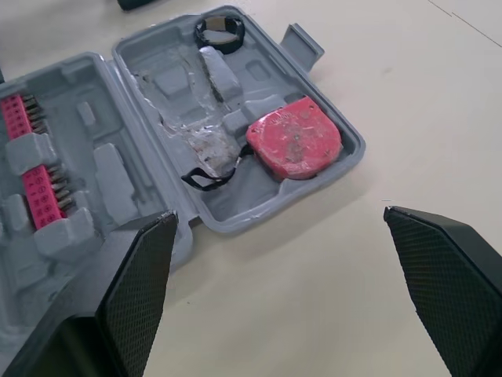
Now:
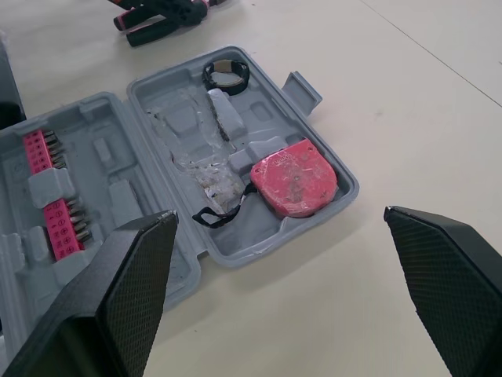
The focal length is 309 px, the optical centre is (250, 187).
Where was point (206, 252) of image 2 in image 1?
[198, 218]
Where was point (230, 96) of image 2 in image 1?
[224, 54]
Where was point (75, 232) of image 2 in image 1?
[57, 200]
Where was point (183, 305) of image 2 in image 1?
[174, 275]
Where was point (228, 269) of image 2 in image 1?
[223, 236]
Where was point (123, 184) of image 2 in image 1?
[109, 149]
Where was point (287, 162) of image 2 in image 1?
[286, 120]
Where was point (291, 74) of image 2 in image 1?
[290, 26]
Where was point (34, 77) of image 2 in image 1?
[13, 41]
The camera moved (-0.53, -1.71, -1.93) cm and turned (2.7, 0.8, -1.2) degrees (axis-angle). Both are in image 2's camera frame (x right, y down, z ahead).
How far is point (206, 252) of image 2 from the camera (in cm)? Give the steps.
Match in image 1: (198, 218)
Lens distortion: small
With the camera's turn undone = (198, 218) rotated by (-2.7, -0.8, 1.2) degrees = (192, 232)
Disparity in y = 232 - 252 = -20 px
Pixels from centre = 232 - 187 = 45 px
Depth = (focal length × move down - pixels from centre × move ahead) / disparity = (309 × (-1.71) - 45 × (-1.93)) / (-20) = (-528.39 - (-86.85)) / (-20) = -441.54 / (-20) = 22.1 cm
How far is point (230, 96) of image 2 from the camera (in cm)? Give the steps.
Match in image 1: (224, 54)
Lens distortion: small
With the camera's turn undone = (224, 54) rotated by (-2.7, -0.8, 1.2) degrees = (223, 70)
Disparity in y = 70 - 96 = -26 px
Pixels from centre = 70 - 187 = -117 px
Depth = (focal length × move down - pixels from centre × move ahead) / disparity = (309 × (-1.71) - (-117) × (-1.93)) / (-26) = (-528.39 - 225.81) / (-26) = -754.2 / (-26) = 29.0 cm
